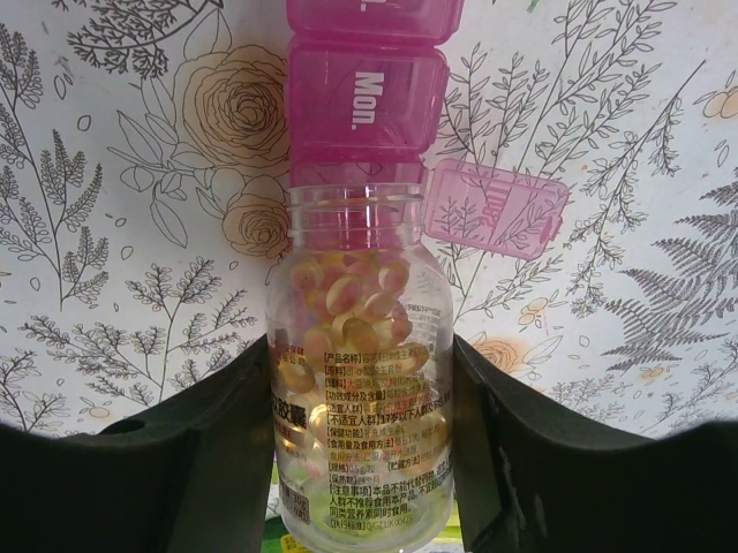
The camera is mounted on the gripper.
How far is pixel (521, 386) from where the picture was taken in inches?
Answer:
3.8
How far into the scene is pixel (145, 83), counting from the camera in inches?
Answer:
4.8
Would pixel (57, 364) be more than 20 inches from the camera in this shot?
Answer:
No
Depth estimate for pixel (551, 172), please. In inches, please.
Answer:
6.4
